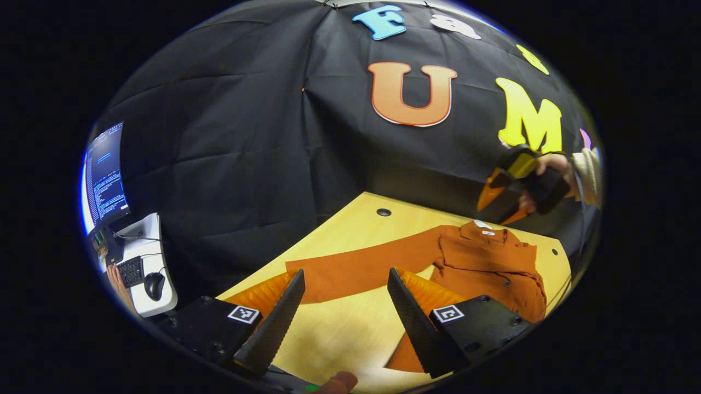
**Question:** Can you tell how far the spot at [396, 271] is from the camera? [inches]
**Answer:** 5.3

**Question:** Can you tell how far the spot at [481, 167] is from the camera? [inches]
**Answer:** 17.7

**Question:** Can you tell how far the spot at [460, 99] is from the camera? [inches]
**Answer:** 15.4

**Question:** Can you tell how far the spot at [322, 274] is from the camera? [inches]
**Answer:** 12.9

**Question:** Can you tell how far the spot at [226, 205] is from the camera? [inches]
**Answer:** 22.7

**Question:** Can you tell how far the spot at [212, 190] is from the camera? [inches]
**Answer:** 20.8

